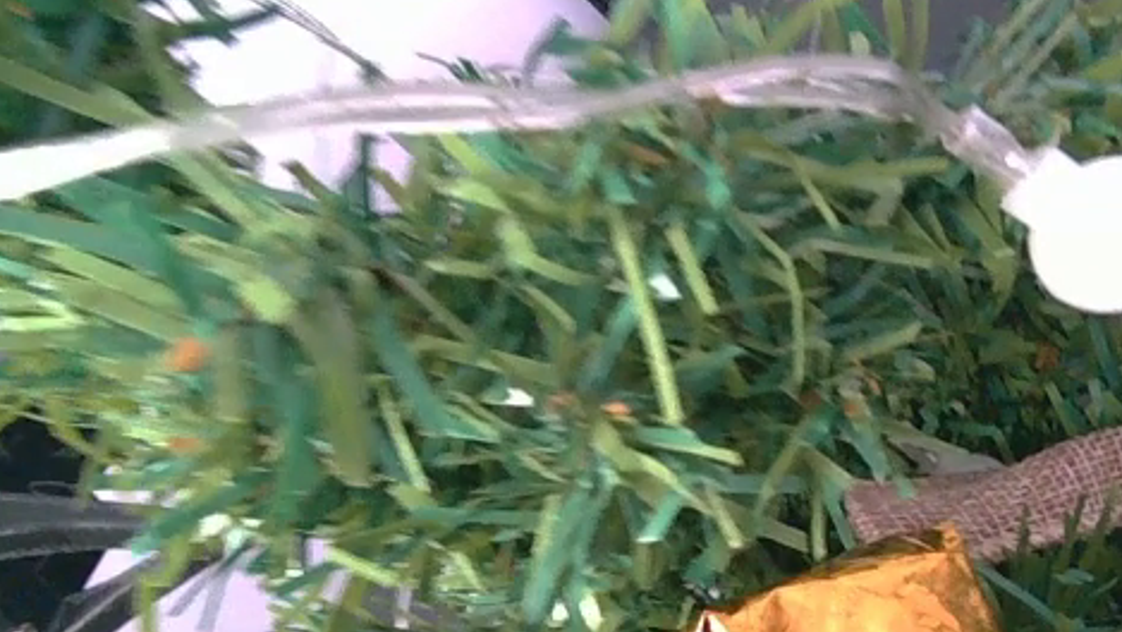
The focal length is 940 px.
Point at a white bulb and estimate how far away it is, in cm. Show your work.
Position in the image: (1116, 226)
Opposite edges: (1094, 312), (1108, 157)
Span in pixels = √((1108 − 1094)² + (312 − 157)²) = 156 px
Actual span ≈ 1.5 cm
Depth = focal length × actual span ÷ span in pixels = 940 × 1.5 ÷ 156 = 9.0 cm
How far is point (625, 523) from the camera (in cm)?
8.5
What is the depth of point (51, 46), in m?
0.08
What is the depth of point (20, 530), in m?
0.25
